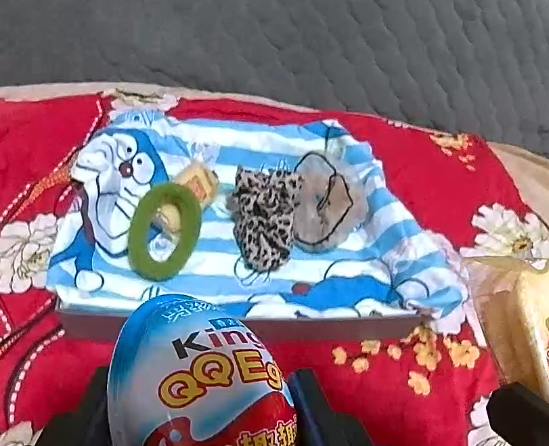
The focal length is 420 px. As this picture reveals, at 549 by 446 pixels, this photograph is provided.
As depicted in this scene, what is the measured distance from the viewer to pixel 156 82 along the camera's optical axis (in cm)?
64.7

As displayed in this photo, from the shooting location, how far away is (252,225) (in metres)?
0.38

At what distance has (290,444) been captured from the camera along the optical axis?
0.297 ft

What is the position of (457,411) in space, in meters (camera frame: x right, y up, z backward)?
(0.159, -0.150, -0.301)

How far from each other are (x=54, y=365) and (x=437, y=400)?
310mm

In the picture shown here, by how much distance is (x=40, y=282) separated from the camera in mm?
310

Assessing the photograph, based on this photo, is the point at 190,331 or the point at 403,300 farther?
the point at 403,300

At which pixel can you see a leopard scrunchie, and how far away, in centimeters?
(263, 215), 38.5 centimeters

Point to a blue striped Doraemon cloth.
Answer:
[107, 185]

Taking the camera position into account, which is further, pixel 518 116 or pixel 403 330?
pixel 518 116

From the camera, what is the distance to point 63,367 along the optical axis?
273 mm

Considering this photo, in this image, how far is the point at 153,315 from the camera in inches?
4.16

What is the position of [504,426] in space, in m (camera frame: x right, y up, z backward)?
(0.078, -0.062, -0.109)

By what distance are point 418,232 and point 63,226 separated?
1.039 ft

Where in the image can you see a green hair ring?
(165, 229)

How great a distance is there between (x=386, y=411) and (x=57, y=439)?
282 millimetres

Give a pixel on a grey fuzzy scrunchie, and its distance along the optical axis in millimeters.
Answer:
(324,198), 418 millimeters

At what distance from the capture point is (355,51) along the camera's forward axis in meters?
0.68

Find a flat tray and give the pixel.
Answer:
[256, 328]

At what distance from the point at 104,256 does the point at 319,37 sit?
1.687 feet

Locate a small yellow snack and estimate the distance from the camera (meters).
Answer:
(199, 186), 0.408 meters

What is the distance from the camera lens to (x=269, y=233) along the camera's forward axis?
0.38m

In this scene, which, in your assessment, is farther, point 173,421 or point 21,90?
point 21,90
